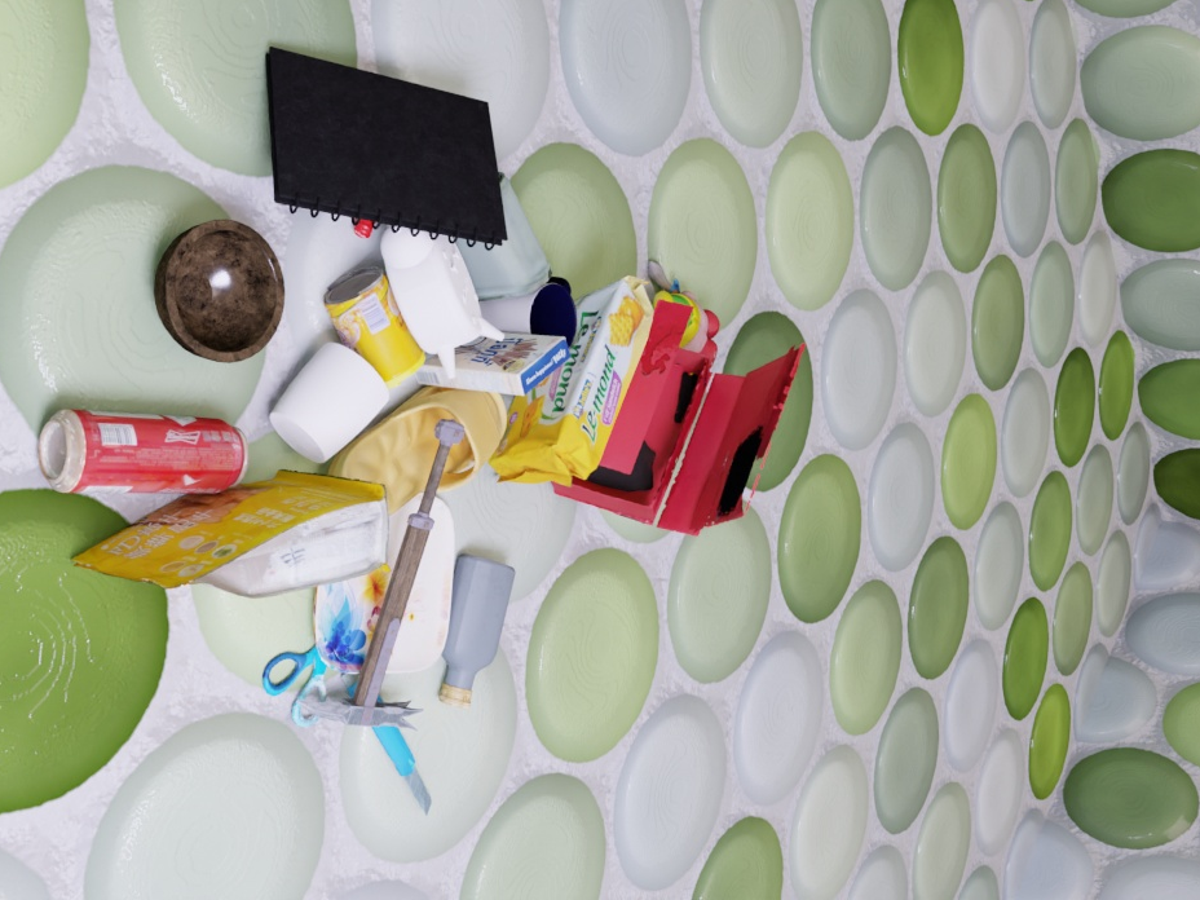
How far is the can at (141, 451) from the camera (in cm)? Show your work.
Opposite edges: (37, 451), (246, 452)
Actual span ≈ 17.5 cm
Span in the image = √((246 − 37)² + (452 − 451)²) = 209 px
Focal length ≈ 1190 px
Depth = focal length × actual span / span in the image = 1190 × 17.5 / 209 = 99.6 cm
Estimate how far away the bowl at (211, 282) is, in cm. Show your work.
Opposite edges: (219, 219), (219, 362)
Actual span ≈ 12.5 cm
Span in the image = 362 − 219 = 143 px
Depth = focal length × actual span / span in the image = 1190 × 12.5 / 143 = 104.0 cm
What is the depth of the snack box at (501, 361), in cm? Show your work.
Opposite edges: (423, 364), (563, 364)
Actual span ≈ 14.3 cm
Span in the image = 563 − 423 = 140 px
Depth = focal length × actual span / span in the image = 1190 × 14.3 / 140 = 121.5 cm
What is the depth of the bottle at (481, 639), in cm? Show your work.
Opposite edges: (486, 558), (461, 705)
Actual span ≈ 16.3 cm
Span in the image = √((486 − 461)² + (705 − 558)²) = 149 px
Depth = focal length × actual span / span in the image = 1190 × 16.3 / 149 = 130.2 cm
